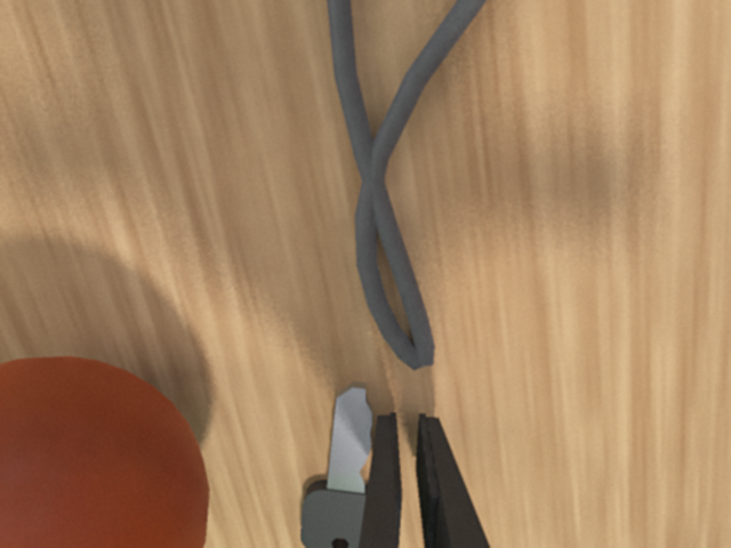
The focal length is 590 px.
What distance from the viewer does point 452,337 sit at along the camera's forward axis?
0.388ft

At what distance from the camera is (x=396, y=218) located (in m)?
0.110

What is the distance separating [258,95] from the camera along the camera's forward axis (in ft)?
0.339

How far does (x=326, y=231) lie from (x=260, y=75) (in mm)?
30

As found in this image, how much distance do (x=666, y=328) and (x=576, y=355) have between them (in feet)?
0.059

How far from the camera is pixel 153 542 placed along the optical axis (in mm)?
90

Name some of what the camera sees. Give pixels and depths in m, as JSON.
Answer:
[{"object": "ball", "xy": [95, 460], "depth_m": 0.087}, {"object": "key", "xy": [345, 477], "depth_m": 0.129}]

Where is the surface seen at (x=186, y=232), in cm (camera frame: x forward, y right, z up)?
(11.3, -3.4, 0.8)

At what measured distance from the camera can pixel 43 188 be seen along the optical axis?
0.112 metres

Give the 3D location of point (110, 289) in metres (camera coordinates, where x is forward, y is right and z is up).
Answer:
(0.118, -0.052, -0.003)

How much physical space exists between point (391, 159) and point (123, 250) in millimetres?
55

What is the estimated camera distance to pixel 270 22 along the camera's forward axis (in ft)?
0.325

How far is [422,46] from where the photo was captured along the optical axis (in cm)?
9.9

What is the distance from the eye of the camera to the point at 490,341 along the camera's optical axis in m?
0.118
